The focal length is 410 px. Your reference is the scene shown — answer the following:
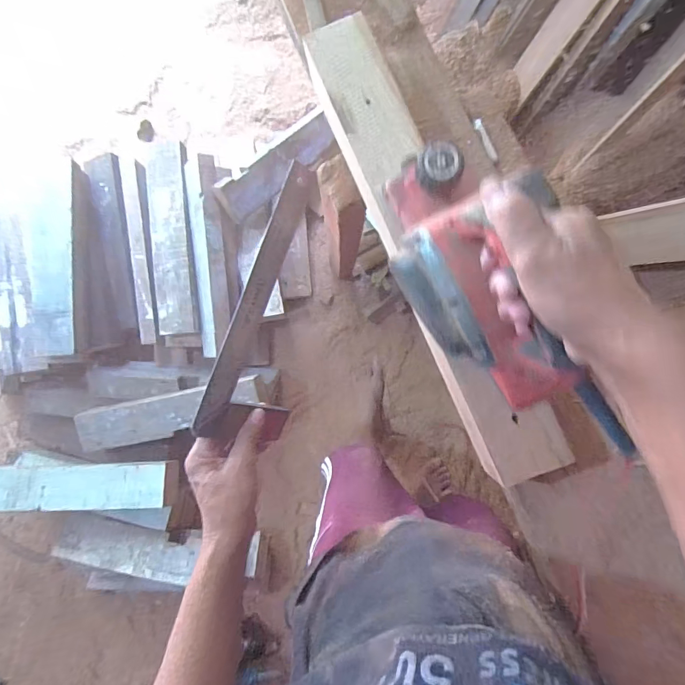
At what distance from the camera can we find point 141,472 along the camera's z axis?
3.491ft

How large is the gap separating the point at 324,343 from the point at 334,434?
0.283 m

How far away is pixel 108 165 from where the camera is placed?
3.986 feet

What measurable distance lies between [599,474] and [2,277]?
1492 mm

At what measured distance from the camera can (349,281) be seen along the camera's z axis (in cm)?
123.0

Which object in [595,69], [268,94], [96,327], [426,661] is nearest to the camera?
[426,661]

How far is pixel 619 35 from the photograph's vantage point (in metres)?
0.773

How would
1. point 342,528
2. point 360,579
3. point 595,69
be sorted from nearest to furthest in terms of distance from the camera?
point 360,579 < point 342,528 < point 595,69

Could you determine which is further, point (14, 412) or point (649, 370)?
point (14, 412)

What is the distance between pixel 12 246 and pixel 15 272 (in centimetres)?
7.3

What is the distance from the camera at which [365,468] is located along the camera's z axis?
748mm

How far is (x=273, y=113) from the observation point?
1299 mm

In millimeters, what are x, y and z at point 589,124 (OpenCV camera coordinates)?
(544, -481, 898)

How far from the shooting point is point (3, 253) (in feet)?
3.888

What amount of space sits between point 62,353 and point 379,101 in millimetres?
1028

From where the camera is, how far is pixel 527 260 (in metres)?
0.259

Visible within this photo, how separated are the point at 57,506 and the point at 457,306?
1164 millimetres

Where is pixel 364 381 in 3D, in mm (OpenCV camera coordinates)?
(67, 118, 1238)

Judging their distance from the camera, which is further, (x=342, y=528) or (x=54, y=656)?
(x=54, y=656)

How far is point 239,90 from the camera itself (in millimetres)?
1319

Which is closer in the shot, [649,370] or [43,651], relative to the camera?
[649,370]

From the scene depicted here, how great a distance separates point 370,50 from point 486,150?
0.192 m

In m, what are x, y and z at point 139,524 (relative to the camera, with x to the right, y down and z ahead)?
(-0.548, 0.490, 1.099)
